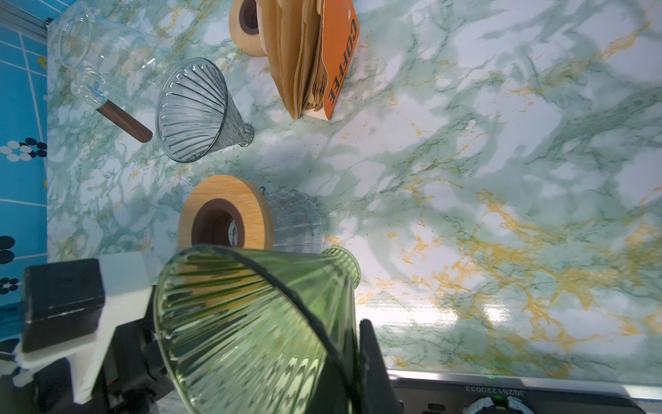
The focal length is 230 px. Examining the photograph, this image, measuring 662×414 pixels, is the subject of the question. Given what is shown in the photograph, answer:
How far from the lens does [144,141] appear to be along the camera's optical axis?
1.168 ft

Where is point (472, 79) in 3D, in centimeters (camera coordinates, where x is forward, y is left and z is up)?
(23.5, -12.3, 11.6)

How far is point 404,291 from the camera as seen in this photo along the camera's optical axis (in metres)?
0.25

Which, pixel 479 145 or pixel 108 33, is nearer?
pixel 479 145

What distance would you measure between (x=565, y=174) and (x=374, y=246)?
18.6 cm

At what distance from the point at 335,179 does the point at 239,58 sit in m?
0.24

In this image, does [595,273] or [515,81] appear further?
[515,81]

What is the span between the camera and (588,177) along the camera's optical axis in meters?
0.20

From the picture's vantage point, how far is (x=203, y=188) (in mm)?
206

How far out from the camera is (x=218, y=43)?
0.36 meters

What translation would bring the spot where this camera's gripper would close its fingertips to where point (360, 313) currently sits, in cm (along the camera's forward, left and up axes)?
(16.7, -1.2, -6.9)

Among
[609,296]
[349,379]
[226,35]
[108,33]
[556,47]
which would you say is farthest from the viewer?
[108,33]

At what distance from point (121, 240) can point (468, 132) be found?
0.58 m

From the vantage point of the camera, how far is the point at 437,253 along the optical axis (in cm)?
23.8

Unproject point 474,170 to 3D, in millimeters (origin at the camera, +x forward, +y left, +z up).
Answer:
(230, -123, 28)

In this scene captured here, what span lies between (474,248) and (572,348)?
0.11 meters

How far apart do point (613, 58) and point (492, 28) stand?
103mm

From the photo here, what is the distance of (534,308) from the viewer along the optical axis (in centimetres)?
20.8

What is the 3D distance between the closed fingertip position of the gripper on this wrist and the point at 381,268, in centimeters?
16.7

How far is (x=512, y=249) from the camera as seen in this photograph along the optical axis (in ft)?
0.71

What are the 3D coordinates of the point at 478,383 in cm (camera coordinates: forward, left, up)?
(21.9, -12.0, -16.2)

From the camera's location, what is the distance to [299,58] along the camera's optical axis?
22.1 cm

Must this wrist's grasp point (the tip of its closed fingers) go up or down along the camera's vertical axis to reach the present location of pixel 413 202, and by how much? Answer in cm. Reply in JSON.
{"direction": "up", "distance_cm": 4.9}

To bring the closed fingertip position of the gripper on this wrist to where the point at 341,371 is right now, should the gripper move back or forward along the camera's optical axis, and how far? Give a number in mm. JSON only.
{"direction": "back", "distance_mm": 29}

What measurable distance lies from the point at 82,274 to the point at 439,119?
289mm

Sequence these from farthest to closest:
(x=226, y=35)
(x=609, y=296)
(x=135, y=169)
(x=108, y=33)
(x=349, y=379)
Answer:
1. (x=108, y=33)
2. (x=135, y=169)
3. (x=226, y=35)
4. (x=609, y=296)
5. (x=349, y=379)

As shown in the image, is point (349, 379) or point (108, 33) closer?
point (349, 379)
